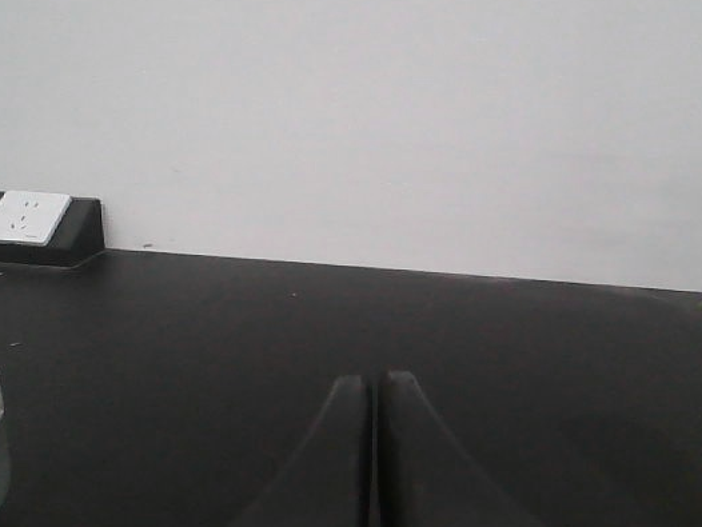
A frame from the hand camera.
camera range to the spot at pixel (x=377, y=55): 31 in
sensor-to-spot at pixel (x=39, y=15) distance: 32 in
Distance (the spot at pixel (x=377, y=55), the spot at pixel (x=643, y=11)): 12 in
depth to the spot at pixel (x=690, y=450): 20 in
